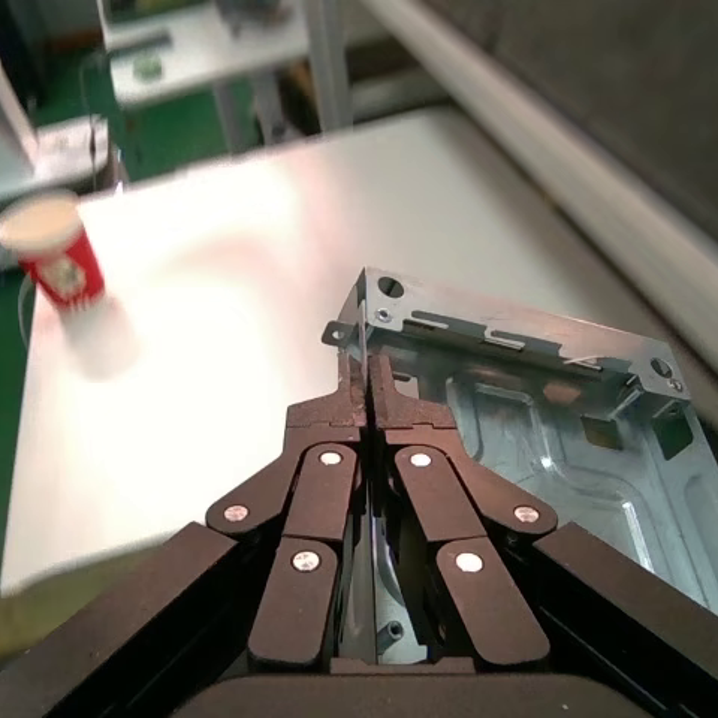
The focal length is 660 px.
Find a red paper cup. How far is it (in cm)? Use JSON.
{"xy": [41, 232], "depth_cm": 65.6}
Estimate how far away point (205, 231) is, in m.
0.799
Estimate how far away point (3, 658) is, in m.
0.411
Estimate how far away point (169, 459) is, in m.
0.558
